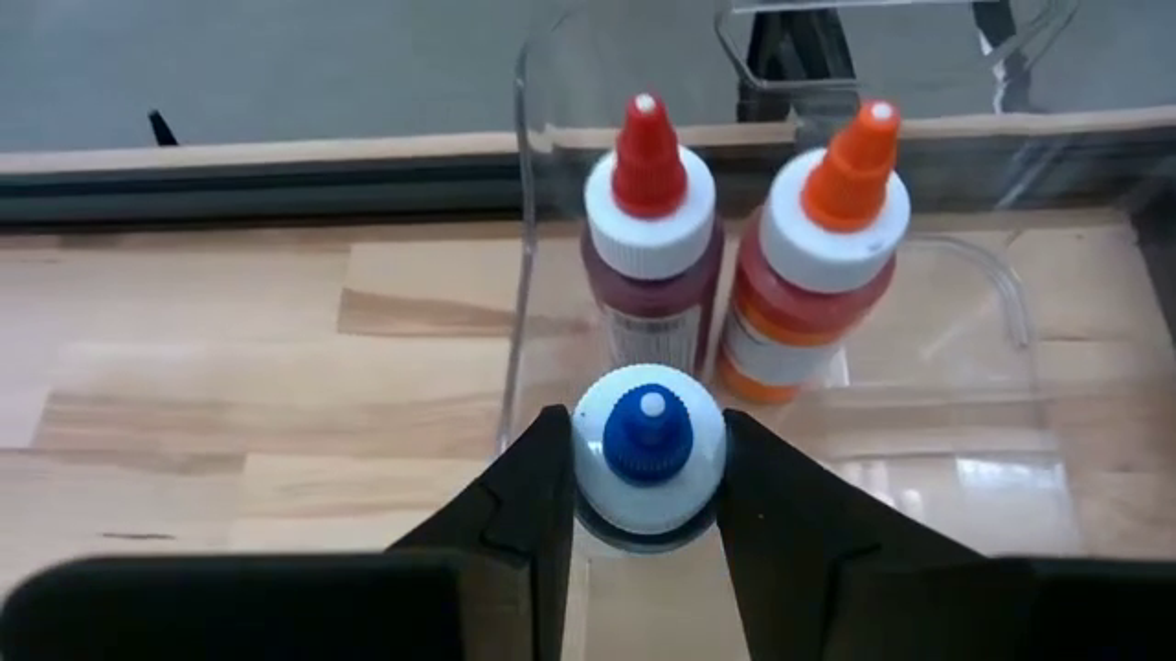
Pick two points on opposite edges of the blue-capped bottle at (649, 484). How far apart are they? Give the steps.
Actual size ~ 3.1 cm
Opposite edges: (649, 364), (649, 551)
Apparent size = 551 - 364 = 187 px
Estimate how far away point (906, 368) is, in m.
0.206
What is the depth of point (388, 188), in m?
0.240
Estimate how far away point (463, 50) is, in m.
1.410
